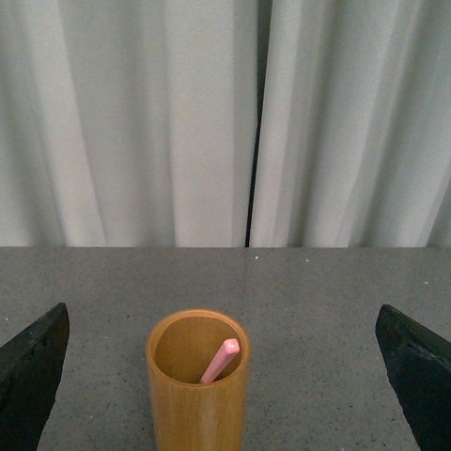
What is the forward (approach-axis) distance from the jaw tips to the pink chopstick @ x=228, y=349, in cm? 6.1 centimetres
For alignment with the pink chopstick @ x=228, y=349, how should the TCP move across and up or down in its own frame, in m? right: 0.015 metres; down: 0.081 metres
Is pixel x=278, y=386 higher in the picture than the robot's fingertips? no
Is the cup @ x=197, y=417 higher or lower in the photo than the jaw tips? lower
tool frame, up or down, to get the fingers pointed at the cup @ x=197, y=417 down
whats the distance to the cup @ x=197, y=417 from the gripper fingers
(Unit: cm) 20.1 centimetres
